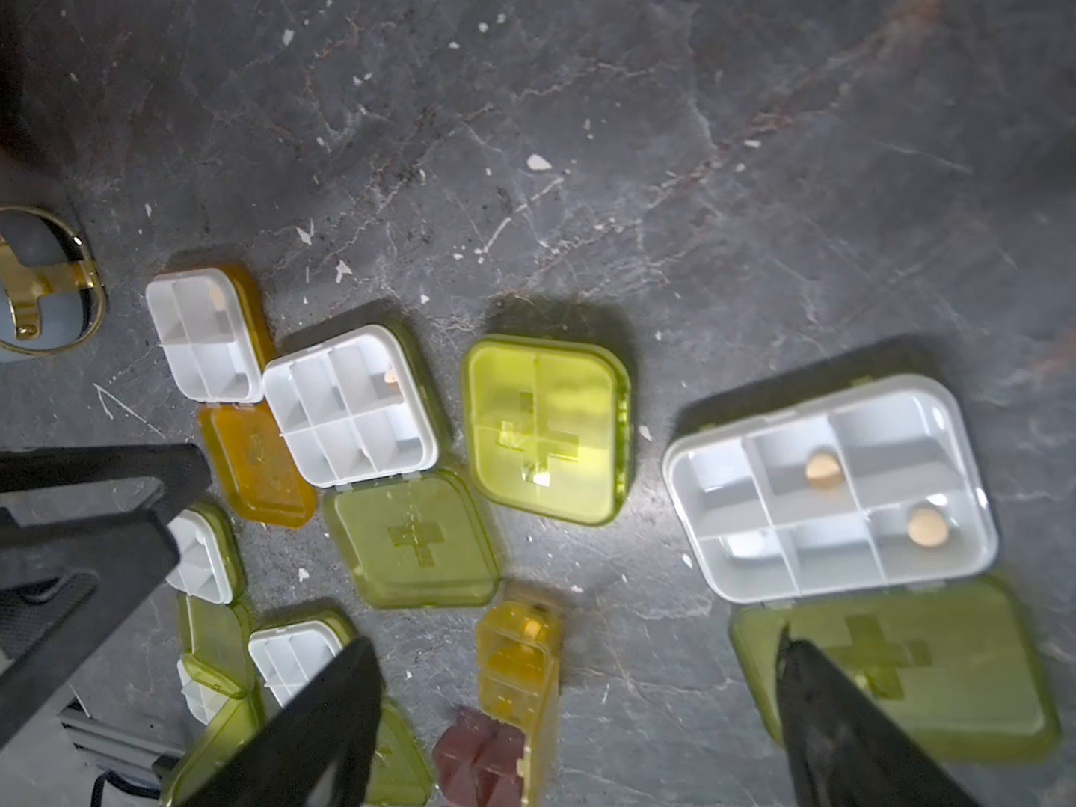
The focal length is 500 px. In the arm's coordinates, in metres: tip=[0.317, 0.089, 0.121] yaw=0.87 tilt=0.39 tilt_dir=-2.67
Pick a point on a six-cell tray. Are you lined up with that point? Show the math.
Six-cell tray: at (832, 487)
Spot straight below the gripper: (691, 435)
Error right in the image ≈ 0.049 m
Error up in the image ≈ -0.007 m
Image right, in the arm's axes = (cos(yaw), sin(yaw)) = (cos(0.87), sin(0.87)) = (0.645, 0.764)
Image up, in the arm's axes = (-sin(yaw), cos(yaw)) = (-0.764, 0.645)
Move = error right × image right + error up × image up = 0.049 × (0.645, 0.764) + (-0.007) × (-0.764, 0.645) = (0.037, 0.033) m
Goal = tip + move = (0.317, 0.089) + (0.037, 0.033) = (0.354, 0.122) m
Length of the move = √(0.037² + 0.033²) = 0.050 m
Lined up (within 0.02 m)? 0.050 ≥ 0.02, so no
